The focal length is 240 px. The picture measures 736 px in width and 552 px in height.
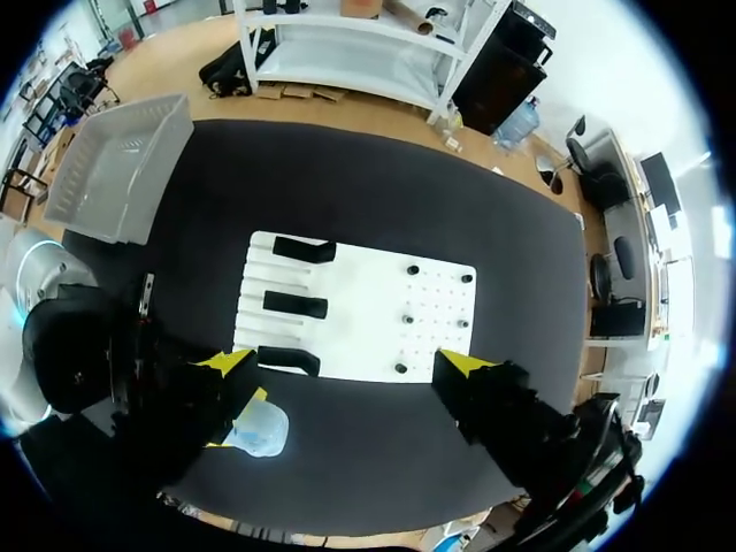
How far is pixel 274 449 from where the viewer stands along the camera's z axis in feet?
0.306

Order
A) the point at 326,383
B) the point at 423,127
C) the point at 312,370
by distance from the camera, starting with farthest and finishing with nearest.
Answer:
the point at 423,127 > the point at 326,383 > the point at 312,370

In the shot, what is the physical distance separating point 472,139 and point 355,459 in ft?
5.531

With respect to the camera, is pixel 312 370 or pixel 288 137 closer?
pixel 312 370

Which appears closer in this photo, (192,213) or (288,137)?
(192,213)

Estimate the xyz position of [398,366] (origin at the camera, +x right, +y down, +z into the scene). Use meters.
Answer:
(0.053, 0.116, 0.267)

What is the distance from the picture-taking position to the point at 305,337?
264 mm

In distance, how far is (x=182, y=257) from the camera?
0.849 feet

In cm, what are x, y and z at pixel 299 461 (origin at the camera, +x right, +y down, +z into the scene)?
(-7.0, 25.3, 23.7)

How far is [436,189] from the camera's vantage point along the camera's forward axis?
0.328 meters

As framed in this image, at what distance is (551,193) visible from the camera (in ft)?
4.433

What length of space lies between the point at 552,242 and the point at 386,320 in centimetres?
37.7

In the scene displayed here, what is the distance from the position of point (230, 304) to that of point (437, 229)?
28.2 centimetres

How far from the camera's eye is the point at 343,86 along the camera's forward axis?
1.111 m

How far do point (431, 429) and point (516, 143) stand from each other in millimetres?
1795

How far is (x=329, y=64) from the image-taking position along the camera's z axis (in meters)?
1.085

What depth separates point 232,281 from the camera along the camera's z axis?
26.5cm
